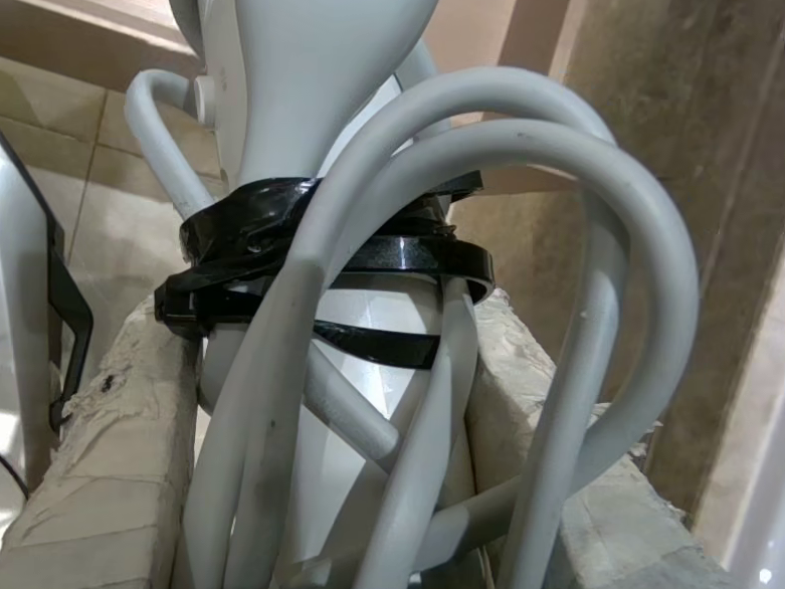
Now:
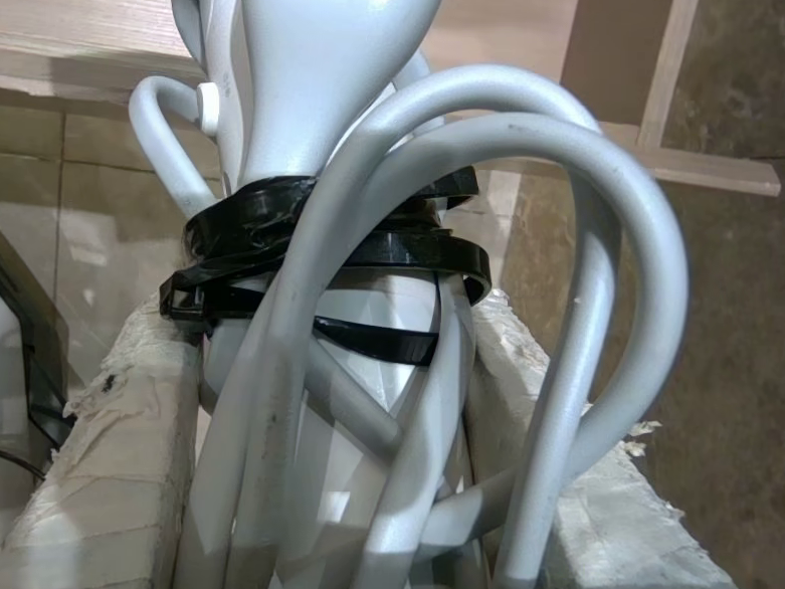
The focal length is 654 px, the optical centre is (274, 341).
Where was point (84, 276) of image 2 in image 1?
[79, 212]
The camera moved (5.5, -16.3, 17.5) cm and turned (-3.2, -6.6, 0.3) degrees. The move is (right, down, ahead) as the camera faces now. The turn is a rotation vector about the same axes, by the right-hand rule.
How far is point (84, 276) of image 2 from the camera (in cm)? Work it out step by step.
Match in image 1: (79, 212)
Lens distortion: small
With the camera's turn undone = (79, 212) rotated by (3.2, 6.6, -0.3) degrees = (156, 178)
Shift in y = 178 - 276 = -98 px
Pixels from centre = 178 - 341 = -163 px
Depth = (focal length * move down - pixels from centre * move ahead) / shift = (654 * (-16.3) - (-163) * 17.5) / (-98) = (-10660.2 - (-2852.5)) / (-98) = -7807.7 / (-98) = 79.7 cm
